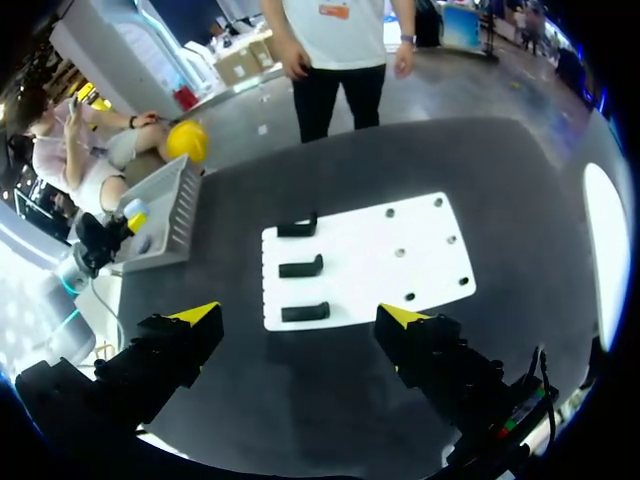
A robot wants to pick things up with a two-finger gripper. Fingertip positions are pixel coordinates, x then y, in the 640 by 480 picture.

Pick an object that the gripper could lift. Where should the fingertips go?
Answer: [[303, 257], [306, 285]]

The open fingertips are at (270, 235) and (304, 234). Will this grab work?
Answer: No

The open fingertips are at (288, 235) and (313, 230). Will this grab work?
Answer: No

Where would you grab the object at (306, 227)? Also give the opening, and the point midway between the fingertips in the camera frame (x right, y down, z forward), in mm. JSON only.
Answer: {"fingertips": [[299, 220], [302, 245]], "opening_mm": 41, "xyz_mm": [-9, -1, 313]}

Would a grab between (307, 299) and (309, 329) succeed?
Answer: Yes

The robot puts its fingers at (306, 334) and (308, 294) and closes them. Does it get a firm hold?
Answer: Yes

